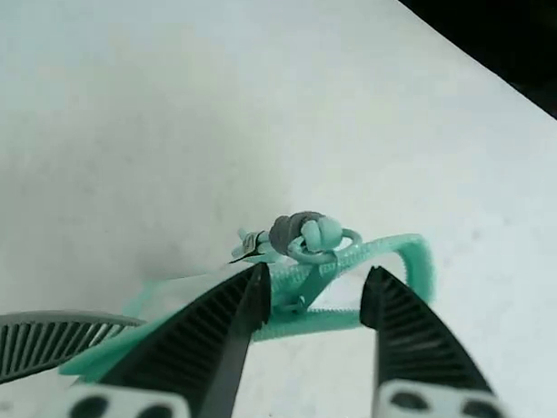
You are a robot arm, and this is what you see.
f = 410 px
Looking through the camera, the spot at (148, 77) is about 343 millimeters away.
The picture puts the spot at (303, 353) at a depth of 310 millimeters.
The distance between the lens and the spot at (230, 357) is 98 millimeters.
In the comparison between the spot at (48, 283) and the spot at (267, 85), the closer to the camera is the spot at (48, 283).
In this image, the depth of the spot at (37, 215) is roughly 312 millimeters.
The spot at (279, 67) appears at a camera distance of 356 millimeters.
